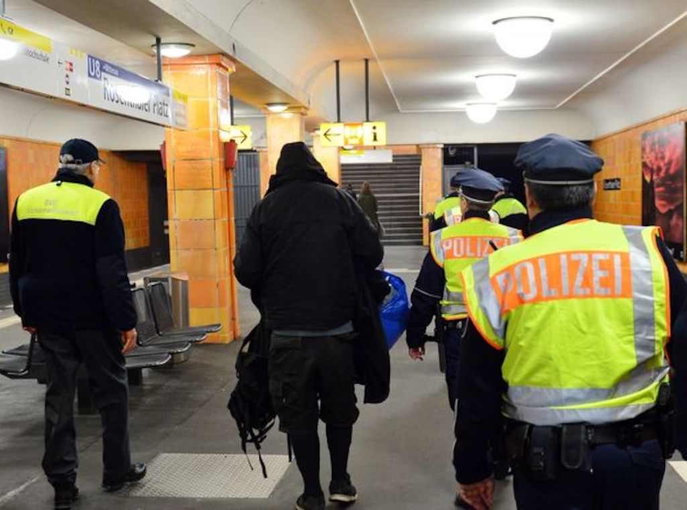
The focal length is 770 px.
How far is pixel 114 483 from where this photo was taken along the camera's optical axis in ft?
12.8

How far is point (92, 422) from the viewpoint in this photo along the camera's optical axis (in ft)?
16.9

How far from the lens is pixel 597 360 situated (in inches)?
74.4

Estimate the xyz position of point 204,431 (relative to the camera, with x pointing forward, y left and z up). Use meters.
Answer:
(4.86, 0.87, -1.11)

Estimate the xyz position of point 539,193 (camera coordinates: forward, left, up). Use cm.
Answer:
(203, -51, 16)

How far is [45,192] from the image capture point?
364 cm

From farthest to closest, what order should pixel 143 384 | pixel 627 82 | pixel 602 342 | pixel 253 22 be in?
pixel 627 82 > pixel 253 22 > pixel 143 384 > pixel 602 342

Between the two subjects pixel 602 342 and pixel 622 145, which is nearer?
pixel 602 342

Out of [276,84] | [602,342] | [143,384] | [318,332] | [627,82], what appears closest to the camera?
[602,342]

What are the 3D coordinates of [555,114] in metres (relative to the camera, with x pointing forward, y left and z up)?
(18.45, -5.04, 3.35)

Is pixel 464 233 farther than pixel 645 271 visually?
Yes

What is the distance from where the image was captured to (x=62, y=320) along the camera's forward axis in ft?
11.8

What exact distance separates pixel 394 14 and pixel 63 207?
5.92 meters

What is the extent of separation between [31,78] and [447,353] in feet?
9.04

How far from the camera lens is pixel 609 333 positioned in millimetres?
1894

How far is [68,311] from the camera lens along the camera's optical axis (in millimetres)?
3609

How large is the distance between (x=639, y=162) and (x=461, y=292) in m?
11.9

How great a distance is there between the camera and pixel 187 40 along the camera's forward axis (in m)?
6.69

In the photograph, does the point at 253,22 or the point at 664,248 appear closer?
the point at 664,248

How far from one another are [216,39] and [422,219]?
15383mm

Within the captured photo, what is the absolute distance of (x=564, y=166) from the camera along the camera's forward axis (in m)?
1.99

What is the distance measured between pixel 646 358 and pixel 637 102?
532 inches

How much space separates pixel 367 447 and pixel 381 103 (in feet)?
43.7
